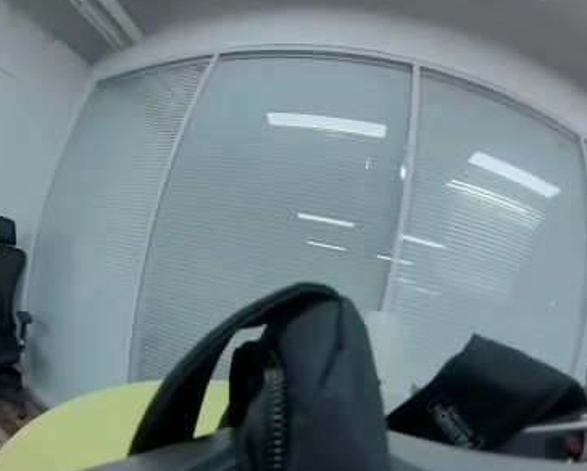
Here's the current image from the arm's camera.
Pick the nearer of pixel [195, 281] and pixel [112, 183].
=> Pixel [195, 281].
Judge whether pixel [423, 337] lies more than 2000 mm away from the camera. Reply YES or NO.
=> NO.
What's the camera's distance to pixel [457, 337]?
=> 809 mm.
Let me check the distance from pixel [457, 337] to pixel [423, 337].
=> 150 mm.
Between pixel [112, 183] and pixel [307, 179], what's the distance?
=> 1101 mm.
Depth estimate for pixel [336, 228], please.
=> 995 mm.
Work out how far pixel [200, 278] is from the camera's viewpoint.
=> 1008 mm.
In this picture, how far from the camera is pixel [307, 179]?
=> 1070 mm.
